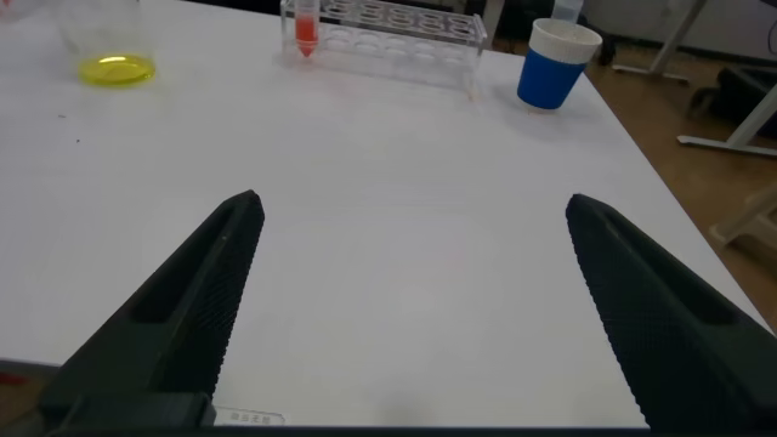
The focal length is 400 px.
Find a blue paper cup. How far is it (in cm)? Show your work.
Position in the image: (565, 43)
Edges: (549, 108), (569, 23)
Apparent size = √((569 - 549)² + (108 - 23)²) = 87 px
Actual size ≈ 10.0 cm
Depth = focal length · actual size / apparent size = 400 · 10.0 / 87 = 46.0 cm
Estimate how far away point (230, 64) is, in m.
0.474
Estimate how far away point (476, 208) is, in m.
0.350
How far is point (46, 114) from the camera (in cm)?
35.9
